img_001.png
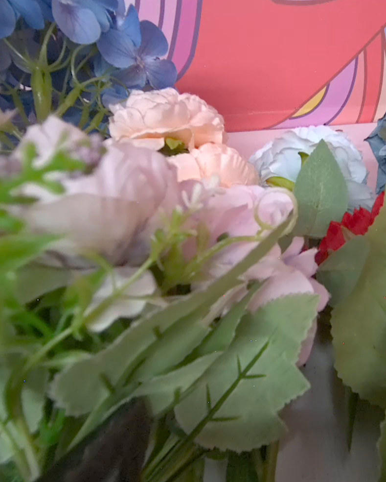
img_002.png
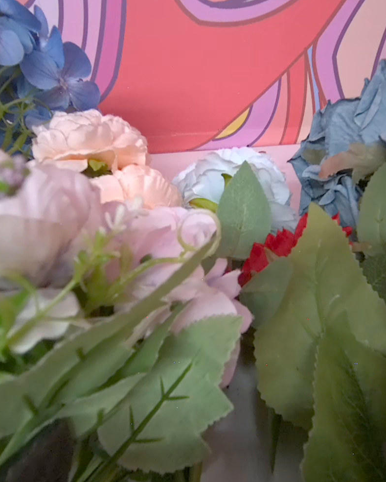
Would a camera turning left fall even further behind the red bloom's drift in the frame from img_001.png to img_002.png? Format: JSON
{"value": "no"}
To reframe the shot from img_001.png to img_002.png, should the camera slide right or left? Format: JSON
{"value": "right"}
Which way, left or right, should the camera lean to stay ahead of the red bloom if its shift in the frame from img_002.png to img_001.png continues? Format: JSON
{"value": "right"}
